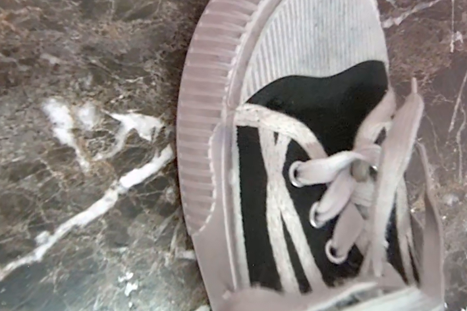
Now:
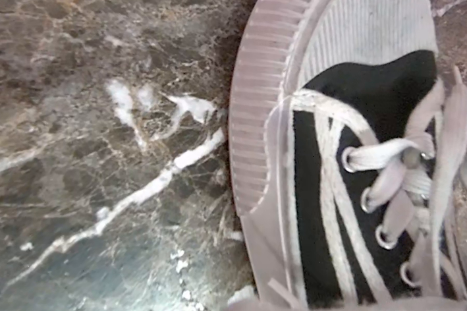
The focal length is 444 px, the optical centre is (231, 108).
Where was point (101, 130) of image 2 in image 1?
[38, 152]
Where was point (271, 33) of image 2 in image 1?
[213, 48]
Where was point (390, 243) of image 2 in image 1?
[339, 258]
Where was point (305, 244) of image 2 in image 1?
[252, 263]
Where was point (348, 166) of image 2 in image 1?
[295, 181]
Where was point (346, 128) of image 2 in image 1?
[293, 142]
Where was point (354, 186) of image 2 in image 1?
[302, 201]
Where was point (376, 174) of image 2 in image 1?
[324, 188]
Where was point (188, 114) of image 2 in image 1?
[134, 132]
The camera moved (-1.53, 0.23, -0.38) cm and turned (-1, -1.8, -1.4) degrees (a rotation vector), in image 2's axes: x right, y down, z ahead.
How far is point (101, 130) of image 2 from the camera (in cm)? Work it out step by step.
Same point in image 1: (38, 152)
Lens distortion: small
Corrected for the turn = (38, 152) rotated by (1, 1.8, 1.4) degrees = (54, 139)
Parallax in x = 54 - 101 = -47 px
Pixels from centre = 54 - 231 = -177 px
Depth = (focal length × move right - pixels from centre × move ahead) / parallax = (444 × (-1.53) - (-177) × (-0.38)) / (-47) = (-679.32 - 67.26) / (-47) = -746.58 / (-47) = 15.9 cm
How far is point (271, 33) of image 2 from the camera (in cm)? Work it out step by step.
Same point in image 1: (213, 48)
Lens distortion: small, but non-square pixels can throw off triangulation
Estimated depth ≈ 16.3 cm
